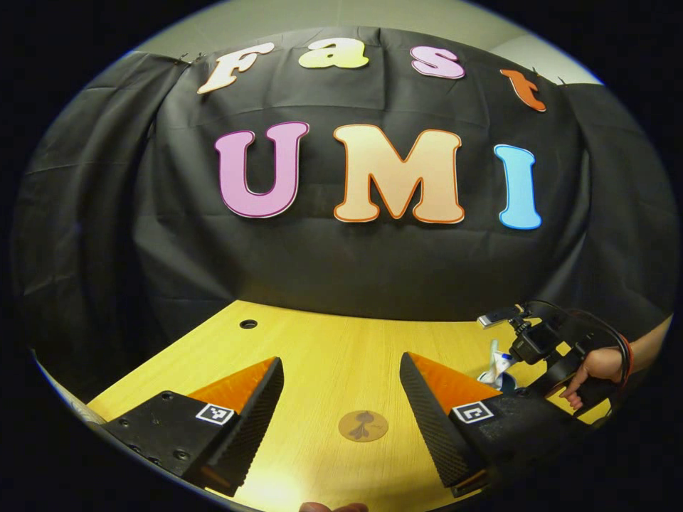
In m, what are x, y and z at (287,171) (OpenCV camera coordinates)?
(-0.140, -0.249, 0.544)

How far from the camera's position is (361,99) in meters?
0.495

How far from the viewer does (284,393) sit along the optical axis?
1.113ft

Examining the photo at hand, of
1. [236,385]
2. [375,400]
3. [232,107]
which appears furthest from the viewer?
[232,107]

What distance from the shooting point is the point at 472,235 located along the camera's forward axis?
0.540 metres

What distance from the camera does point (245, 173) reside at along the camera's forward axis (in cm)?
56.4

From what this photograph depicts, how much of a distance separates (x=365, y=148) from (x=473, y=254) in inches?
16.88

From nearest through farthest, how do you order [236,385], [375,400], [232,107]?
[236,385], [375,400], [232,107]

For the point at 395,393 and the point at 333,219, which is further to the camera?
the point at 333,219

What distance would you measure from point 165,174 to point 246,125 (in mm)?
343

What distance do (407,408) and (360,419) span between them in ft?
0.283

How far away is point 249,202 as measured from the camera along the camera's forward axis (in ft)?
1.913

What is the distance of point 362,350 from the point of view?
0.487m

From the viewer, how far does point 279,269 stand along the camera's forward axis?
0.642m

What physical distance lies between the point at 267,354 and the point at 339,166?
1.797 feet

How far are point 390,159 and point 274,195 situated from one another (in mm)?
322

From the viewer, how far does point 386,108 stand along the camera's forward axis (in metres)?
0.499

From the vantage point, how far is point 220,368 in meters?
0.383

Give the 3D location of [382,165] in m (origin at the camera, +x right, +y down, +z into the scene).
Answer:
(0.103, -0.262, 0.531)

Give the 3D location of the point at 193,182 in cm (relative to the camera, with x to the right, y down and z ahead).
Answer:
(-46.6, -26.7, 57.5)

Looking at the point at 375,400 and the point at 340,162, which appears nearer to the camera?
the point at 375,400

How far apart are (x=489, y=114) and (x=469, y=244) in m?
0.480

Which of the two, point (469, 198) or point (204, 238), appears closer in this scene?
point (469, 198)
